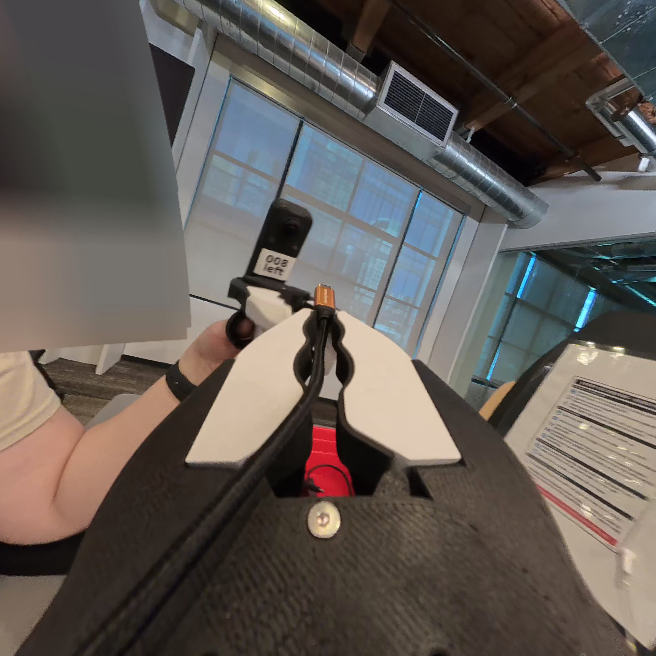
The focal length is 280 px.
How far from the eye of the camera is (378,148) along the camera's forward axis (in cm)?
298.5

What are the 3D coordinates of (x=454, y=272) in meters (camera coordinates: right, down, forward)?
(1.642, -0.725, 3.571)

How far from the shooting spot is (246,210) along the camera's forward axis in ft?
9.059

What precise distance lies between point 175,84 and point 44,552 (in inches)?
62.78

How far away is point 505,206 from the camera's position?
2.865 m

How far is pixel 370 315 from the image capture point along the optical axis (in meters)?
3.398

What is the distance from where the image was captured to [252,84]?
253.6 cm

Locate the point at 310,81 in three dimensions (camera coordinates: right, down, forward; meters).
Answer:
(-0.139, -1.908, 2.133)

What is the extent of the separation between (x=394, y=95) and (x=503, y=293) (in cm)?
251.7

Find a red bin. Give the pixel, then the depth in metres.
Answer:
(326,443), 0.590 metres

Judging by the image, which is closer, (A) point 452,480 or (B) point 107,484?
(A) point 452,480

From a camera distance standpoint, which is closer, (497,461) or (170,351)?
(497,461)

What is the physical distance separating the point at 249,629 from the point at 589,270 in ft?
17.848

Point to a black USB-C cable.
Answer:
[312,376]

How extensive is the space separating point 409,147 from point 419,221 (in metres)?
1.073

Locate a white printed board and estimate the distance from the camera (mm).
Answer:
(585, 443), 359 mm

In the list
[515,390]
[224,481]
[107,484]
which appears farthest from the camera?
[515,390]

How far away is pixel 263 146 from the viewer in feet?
8.907

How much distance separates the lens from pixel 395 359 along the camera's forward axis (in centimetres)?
9.6

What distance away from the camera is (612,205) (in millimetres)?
2382
